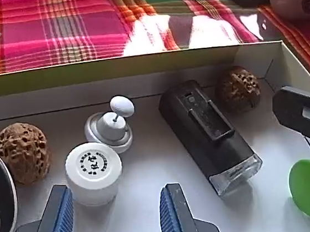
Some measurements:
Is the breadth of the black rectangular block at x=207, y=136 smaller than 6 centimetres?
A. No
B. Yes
B. Yes
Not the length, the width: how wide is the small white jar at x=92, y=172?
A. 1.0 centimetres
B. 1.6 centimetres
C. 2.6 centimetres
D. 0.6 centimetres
C. 2.6 centimetres
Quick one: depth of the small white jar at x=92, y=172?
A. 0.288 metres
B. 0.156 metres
B. 0.156 metres
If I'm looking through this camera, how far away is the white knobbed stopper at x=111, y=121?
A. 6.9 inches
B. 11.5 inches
A. 6.9 inches
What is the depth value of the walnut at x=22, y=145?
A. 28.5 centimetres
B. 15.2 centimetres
B. 15.2 centimetres
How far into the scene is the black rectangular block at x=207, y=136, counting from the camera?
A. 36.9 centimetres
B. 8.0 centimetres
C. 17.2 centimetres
C. 17.2 centimetres
